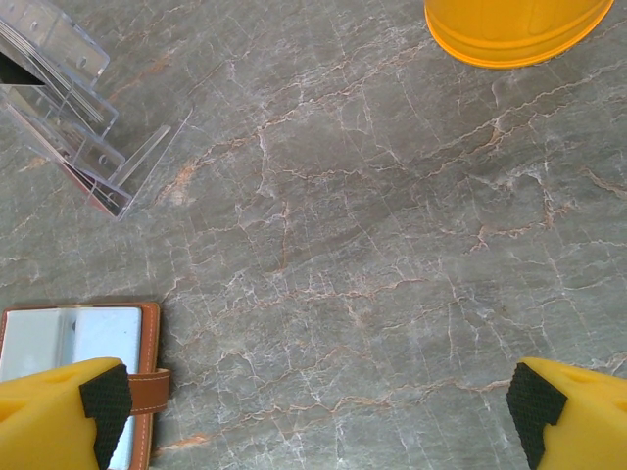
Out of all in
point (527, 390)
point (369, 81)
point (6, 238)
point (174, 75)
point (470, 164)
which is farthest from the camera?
point (6, 238)

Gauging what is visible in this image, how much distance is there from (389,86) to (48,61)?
18.6 centimetres

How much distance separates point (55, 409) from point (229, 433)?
0.560ft

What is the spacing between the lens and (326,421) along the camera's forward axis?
0.652 feet

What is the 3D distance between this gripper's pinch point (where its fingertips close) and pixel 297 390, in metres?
0.126

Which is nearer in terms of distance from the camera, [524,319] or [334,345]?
[524,319]

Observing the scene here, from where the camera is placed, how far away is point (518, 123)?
0.625 ft

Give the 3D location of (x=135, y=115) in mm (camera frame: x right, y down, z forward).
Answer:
(-140, -90, 293)

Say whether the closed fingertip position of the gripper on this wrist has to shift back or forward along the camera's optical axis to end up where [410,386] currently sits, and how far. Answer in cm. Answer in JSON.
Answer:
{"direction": "forward", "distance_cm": 9.4}

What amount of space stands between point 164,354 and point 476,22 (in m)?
0.255

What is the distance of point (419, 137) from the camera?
208mm

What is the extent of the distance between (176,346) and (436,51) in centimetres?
23.5

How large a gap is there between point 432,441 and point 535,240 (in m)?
0.106

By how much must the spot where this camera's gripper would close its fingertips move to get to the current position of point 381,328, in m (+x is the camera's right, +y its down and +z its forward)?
(0.033, 0.015, 0.104)

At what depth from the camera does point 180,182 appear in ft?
0.867

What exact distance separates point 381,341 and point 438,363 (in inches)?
1.15

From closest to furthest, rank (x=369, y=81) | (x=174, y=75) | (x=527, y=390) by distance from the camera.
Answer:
1. (x=527, y=390)
2. (x=369, y=81)
3. (x=174, y=75)

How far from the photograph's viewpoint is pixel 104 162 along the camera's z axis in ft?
0.824

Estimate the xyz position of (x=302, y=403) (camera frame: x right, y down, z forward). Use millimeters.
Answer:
(-8, 93, 205)

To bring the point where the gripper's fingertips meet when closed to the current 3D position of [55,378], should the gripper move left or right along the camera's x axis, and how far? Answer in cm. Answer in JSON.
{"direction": "left", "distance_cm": 5.4}

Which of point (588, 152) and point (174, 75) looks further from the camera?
point (174, 75)

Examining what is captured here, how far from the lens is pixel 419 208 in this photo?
0.201m

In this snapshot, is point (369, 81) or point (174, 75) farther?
point (174, 75)

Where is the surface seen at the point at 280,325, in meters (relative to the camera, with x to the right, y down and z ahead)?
(-0.021, 0.053, 0.218)

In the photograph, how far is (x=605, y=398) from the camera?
0.227 feet

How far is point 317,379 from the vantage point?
20.5cm

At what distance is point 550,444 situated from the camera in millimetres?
78
